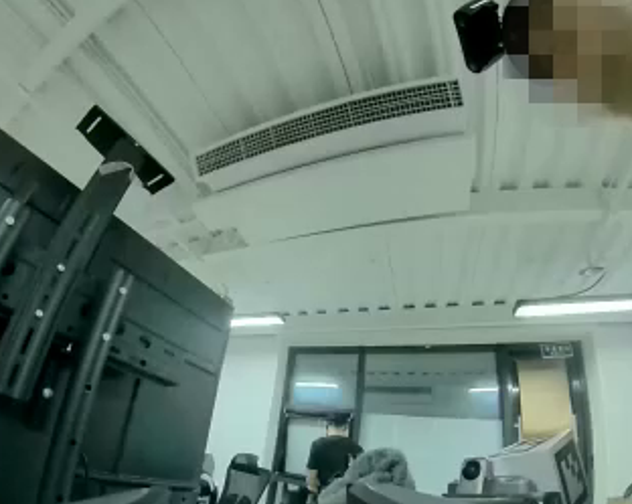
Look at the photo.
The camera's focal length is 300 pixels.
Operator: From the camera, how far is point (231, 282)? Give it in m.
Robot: 3.350 m
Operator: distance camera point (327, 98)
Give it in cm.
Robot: 167.4 cm
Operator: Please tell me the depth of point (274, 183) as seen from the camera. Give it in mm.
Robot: 1783 mm
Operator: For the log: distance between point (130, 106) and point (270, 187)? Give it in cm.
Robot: 98.4 cm
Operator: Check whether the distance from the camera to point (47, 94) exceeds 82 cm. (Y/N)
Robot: Y
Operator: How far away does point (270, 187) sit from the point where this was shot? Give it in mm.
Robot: 1802 mm
